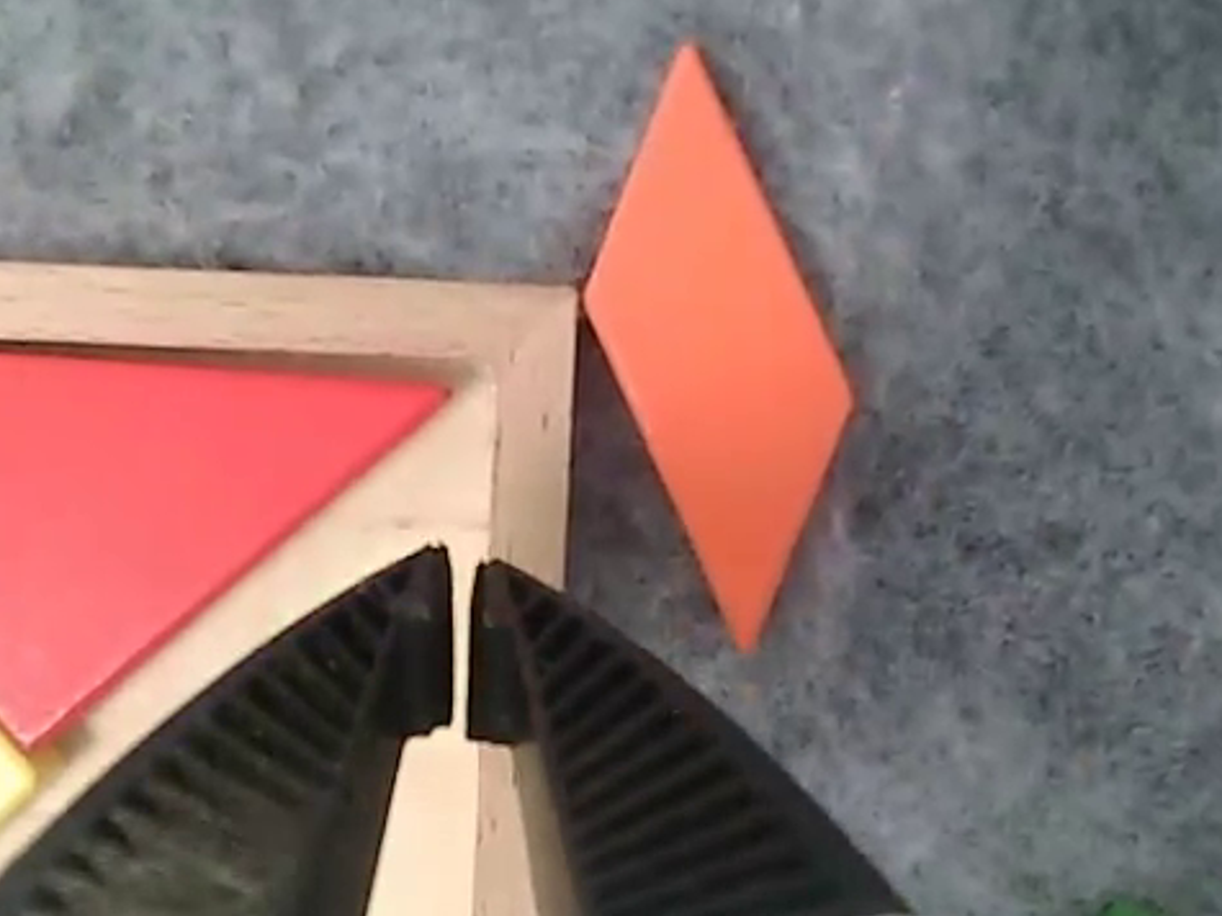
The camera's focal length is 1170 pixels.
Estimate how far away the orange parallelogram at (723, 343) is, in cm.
15.0
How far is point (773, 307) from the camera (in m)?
0.149
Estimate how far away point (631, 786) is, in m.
0.093
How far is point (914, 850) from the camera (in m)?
0.154
